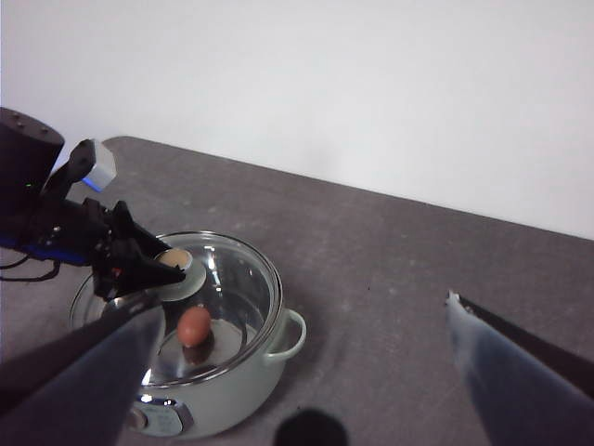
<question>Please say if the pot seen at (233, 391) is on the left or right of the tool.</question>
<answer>left</answer>
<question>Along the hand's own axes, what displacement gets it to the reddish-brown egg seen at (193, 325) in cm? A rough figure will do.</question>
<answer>left 14 centimetres, down 25 centimetres, forward 34 centimetres</answer>
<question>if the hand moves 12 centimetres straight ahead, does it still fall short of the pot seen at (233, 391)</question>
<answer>yes</answer>
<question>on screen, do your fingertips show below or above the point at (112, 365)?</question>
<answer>above</answer>
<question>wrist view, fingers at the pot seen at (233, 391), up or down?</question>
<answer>down</answer>
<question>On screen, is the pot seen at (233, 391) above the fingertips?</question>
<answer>no</answer>
